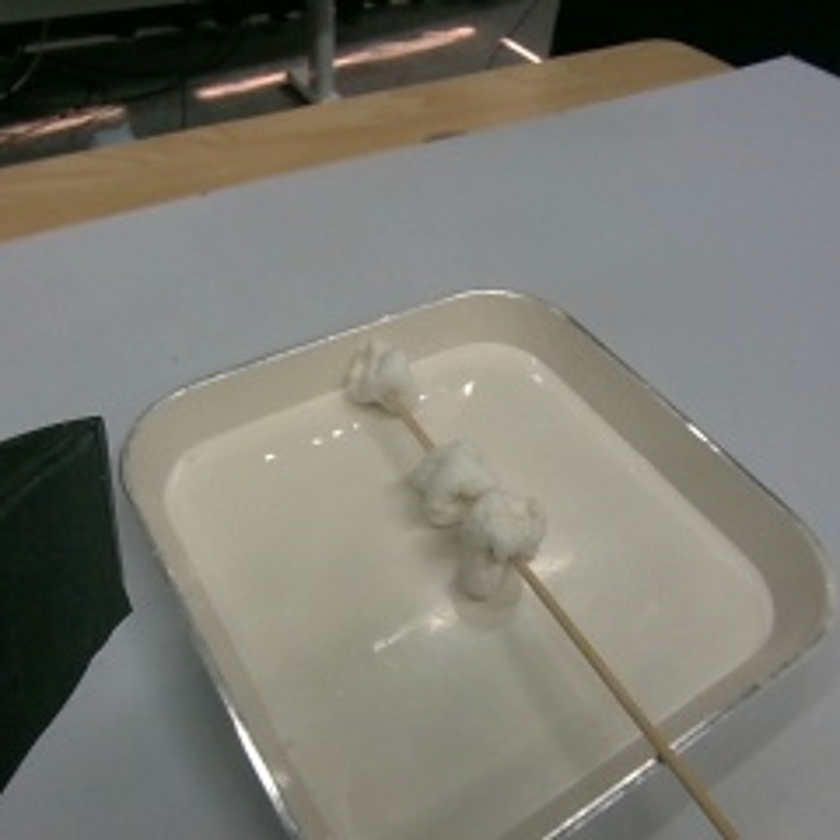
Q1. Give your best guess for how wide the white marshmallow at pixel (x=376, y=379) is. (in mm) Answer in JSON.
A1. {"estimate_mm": 21}

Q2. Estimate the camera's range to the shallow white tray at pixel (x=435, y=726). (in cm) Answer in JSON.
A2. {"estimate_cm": 17.7}

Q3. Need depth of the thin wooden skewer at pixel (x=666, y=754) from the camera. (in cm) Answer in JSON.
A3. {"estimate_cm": 16.4}

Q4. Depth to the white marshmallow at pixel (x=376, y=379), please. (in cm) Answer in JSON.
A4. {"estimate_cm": 24.8}

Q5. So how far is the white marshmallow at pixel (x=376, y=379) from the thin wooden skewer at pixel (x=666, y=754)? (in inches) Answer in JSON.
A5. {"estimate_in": 5.4}

